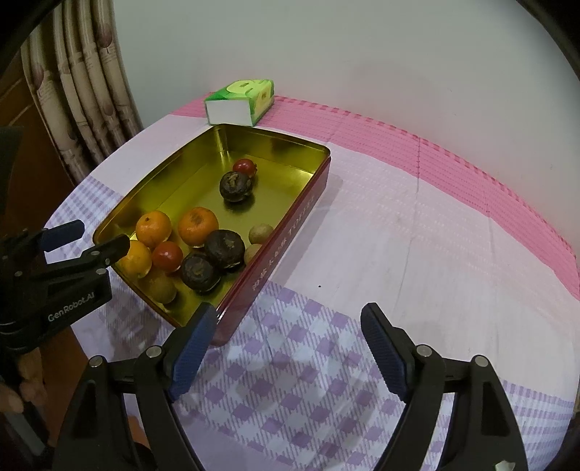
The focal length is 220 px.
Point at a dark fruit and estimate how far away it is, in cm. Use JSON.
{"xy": [234, 183], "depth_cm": 23.9}
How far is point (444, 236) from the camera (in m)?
0.23
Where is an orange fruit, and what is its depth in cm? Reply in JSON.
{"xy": [196, 224], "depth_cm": 19.7}
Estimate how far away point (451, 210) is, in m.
0.26
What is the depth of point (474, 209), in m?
0.27
